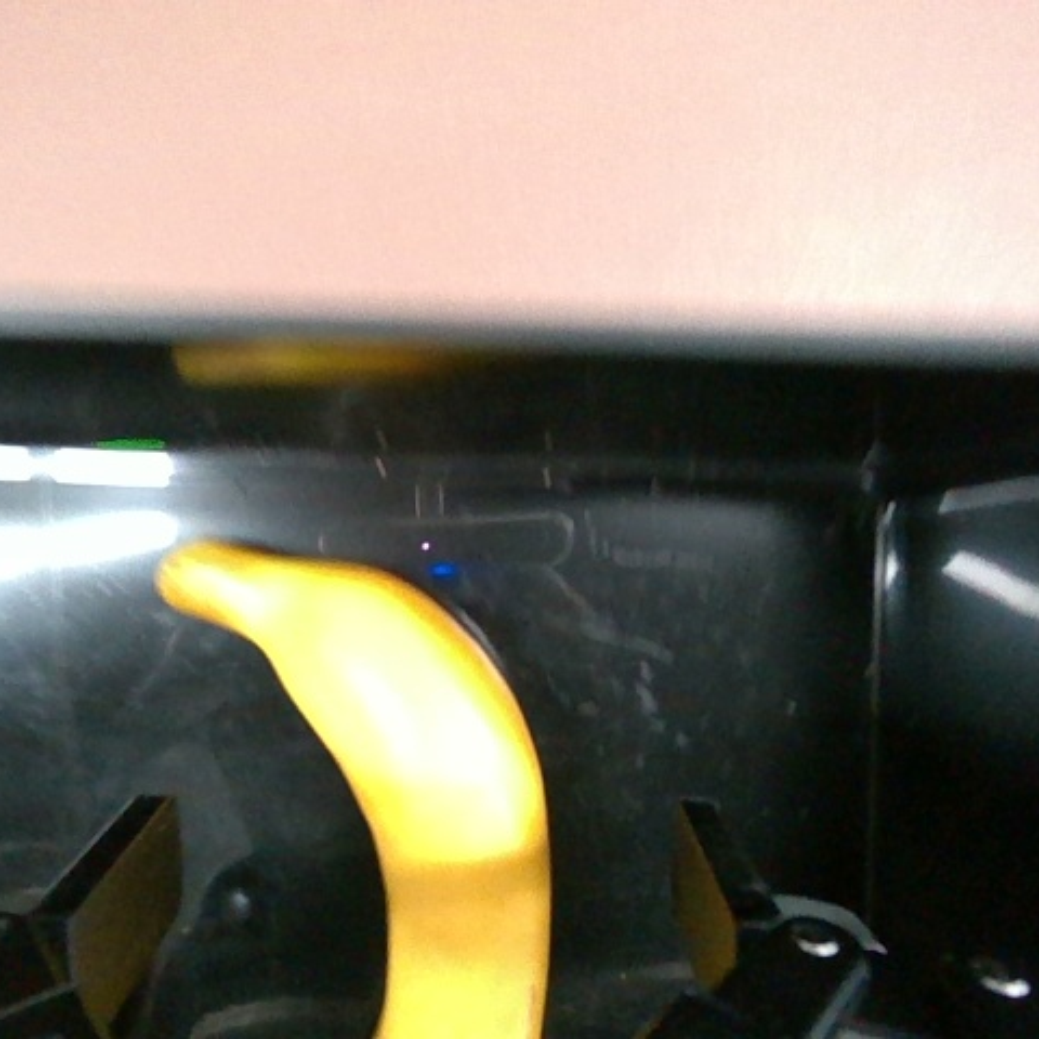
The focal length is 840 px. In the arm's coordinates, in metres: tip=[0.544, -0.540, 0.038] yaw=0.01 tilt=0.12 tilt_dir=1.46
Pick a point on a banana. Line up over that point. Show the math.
Banana: at (392, 682)
Spot straight below the gripper: (426, 845)
Gap right in the picture ~ -0.007 m
Gap up in the picture ~ 0.031 m
Picture right, in the arm's axes = (cos(yaw), sin(yaw)) = (cos(0.01), sin(0.01)) = (1.000, 0.010)
Picture up, in the arm's axes = (-sin(yaw), cos(yaw)) = (-0.010, 1.000)
Move = gap right * picture right + gap up * picture up = -0.007 * (1.000, 0.010) + 0.031 * (-0.010, 1.000) = (-0.007, 0.031) m
Target = tip + move = (0.544, -0.540) + (-0.007, 0.031) = (0.537, -0.509) m
Length of the move = sqrt((-0.007)**2 + 0.031**2) = 0.032 m
Lined up before moving (within 0.02 m)? 0.032 >= 0.02, so no
